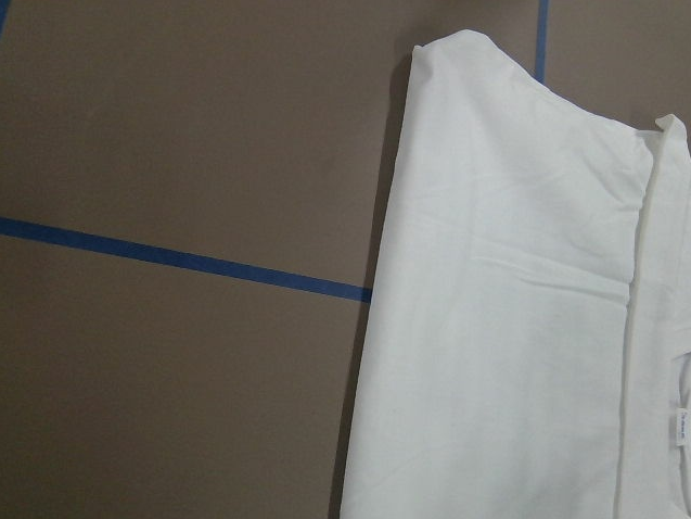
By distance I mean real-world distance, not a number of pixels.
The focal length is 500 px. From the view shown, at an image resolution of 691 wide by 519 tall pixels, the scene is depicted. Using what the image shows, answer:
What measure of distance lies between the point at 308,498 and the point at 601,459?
23.4 cm

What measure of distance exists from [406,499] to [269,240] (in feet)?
0.65

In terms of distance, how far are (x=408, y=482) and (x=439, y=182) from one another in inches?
8.34

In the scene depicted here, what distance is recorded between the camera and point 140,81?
0.33 meters

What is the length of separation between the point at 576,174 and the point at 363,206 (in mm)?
199

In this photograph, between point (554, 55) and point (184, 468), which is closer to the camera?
point (184, 468)

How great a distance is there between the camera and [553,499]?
0.37 metres

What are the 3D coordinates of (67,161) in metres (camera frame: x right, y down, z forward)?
(-0.169, -0.060, 0.308)

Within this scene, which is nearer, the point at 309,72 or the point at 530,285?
the point at 309,72

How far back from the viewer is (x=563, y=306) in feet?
1.33

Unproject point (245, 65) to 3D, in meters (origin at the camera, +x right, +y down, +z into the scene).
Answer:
(-0.070, -0.136, 0.355)

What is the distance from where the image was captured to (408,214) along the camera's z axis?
367mm

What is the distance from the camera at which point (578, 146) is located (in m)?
0.44

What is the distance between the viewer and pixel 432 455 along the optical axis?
349mm

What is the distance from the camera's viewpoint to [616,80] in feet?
1.54

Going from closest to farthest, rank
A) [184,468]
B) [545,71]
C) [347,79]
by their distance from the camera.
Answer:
1. [184,468]
2. [347,79]
3. [545,71]

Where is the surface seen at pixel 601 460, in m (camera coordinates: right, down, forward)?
(0.200, 0.157, 0.391)

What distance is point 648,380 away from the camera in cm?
41.7

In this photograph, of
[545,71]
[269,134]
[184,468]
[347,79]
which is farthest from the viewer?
[545,71]

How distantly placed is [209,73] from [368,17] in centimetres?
13.6

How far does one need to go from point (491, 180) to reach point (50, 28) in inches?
12.69

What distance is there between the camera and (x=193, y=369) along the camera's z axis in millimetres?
311

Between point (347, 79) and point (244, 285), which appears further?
point (347, 79)
